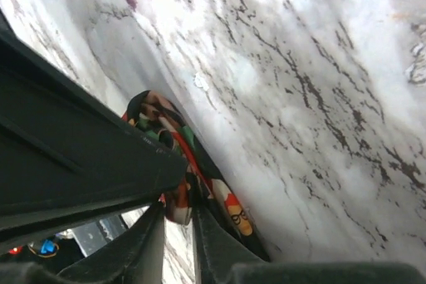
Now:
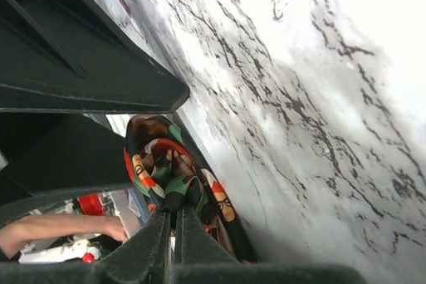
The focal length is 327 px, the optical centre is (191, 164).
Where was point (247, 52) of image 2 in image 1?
[344, 101]
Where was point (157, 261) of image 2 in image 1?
on the gripper
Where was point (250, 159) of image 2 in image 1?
[307, 197]
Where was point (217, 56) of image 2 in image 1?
[288, 91]
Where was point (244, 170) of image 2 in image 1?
[291, 204]
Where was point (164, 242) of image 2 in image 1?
on the gripper
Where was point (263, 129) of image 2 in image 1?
[340, 177]
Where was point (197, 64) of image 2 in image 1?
[247, 89]
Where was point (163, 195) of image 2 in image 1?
moved
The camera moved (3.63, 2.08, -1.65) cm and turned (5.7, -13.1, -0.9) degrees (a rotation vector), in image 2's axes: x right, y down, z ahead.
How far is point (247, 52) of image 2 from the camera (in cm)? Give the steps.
Same point in image 1: (344, 101)
Lens distortion: small
Without the rotation = (344, 101) rotated by (-5.7, 13.1, 0.9) degrees = (446, 131)
Parallax in x = 446 − 247 = 199 px
Pixels from centre = 446 − 191 = 255 px
Depth = (focal length × move right − pixels from centre × move ahead) ÷ parallax = (327 × 3.63 − 255 × (-1.65)) ÷ 199 = (1187.01 − (-420.75)) ÷ 199 = 1607.76 ÷ 199 = 8.1 cm
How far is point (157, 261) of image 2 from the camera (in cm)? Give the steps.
Same point in image 1: it moves with the camera, so can't triangulate
Depth by eye ≈ 8.1 cm
